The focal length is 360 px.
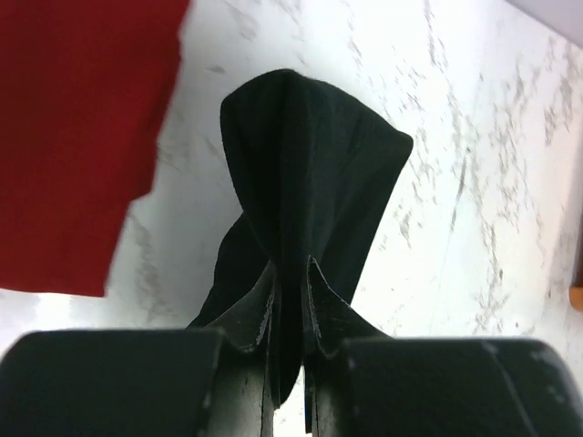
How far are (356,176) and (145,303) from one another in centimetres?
19.9

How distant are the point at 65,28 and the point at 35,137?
0.06m

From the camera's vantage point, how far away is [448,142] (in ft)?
1.30

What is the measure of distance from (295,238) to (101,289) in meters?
0.19

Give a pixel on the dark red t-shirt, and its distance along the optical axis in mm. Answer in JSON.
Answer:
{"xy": [73, 137], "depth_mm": 215}

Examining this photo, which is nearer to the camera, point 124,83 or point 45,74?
point 45,74

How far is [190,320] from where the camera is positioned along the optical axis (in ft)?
0.98

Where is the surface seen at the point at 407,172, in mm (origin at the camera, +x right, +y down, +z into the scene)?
(118, -51, 378)

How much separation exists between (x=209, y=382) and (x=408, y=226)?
0.38 meters

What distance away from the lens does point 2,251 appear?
0.22 metres

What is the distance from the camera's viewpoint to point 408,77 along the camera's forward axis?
14.20 inches

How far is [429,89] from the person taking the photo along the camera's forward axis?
0.38 metres

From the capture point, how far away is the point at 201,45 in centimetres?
27.2

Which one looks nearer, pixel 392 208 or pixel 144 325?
pixel 144 325

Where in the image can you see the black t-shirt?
(314, 172)

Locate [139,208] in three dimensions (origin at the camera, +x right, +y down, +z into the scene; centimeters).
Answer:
(-11.9, -0.9, 27.1)

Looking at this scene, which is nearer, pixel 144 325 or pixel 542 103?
pixel 144 325

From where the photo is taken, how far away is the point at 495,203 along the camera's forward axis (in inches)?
17.59

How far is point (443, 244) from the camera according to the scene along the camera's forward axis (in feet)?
1.37
